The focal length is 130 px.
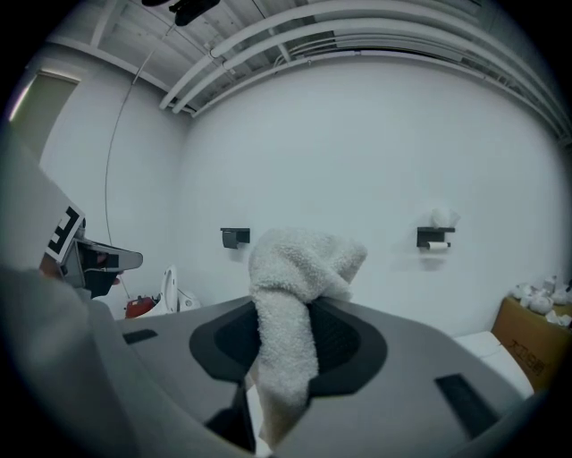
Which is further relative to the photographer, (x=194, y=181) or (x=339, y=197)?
(x=194, y=181)

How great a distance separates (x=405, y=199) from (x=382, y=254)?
0.301 meters

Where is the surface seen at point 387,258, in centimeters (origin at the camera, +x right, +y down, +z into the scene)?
(48.4, 14.2, 57.2)

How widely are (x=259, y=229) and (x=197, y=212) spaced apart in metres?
0.738

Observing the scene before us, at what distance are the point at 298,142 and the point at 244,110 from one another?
716 millimetres

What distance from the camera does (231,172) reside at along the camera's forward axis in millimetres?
950

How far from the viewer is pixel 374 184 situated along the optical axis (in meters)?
0.596

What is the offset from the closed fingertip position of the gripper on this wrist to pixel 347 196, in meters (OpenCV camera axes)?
(0.305, -0.226, 0.543)

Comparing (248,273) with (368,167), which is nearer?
(368,167)

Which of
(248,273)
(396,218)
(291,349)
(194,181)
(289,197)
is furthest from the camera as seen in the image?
(194,181)

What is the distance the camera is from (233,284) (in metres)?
0.925

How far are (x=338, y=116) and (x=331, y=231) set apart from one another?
0.701 m

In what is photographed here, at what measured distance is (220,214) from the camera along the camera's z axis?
3.221ft

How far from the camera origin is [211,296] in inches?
40.61

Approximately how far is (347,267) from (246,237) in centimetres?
82.8

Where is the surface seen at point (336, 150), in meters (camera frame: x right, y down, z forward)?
(0.264, -0.441, 0.665)

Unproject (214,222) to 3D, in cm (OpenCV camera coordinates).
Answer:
(-60.3, -6.3, 101.0)

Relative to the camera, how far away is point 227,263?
948 millimetres

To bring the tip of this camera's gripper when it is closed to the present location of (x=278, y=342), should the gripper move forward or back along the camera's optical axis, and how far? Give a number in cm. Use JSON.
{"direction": "back", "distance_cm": 3.3}

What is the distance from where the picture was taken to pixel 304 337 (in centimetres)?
7.9

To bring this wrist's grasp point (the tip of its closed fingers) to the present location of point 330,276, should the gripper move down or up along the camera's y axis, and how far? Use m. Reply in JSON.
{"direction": "up", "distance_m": 0.019}

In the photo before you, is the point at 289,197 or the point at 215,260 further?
the point at 215,260

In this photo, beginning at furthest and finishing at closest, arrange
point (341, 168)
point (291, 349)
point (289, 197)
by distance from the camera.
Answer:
point (289, 197), point (341, 168), point (291, 349)

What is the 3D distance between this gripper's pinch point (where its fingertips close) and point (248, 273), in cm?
84.9

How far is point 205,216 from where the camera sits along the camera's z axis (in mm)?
1058

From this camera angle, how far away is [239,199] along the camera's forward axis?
2.971ft

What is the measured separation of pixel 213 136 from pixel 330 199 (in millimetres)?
1296
